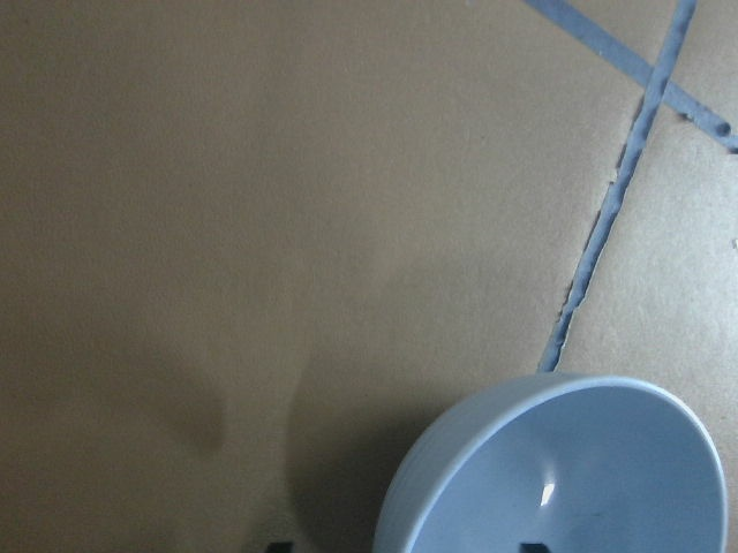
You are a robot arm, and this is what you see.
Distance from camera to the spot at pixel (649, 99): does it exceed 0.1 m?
Yes
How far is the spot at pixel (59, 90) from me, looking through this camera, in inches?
Somewhere near 6.2 in.
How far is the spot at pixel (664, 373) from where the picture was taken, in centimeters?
It's 25.7 cm away.
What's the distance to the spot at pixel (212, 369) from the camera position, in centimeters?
Its depth is about 18.3 cm.
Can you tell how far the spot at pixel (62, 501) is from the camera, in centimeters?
I'd estimate 17.1 cm.
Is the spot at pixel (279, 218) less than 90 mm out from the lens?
No
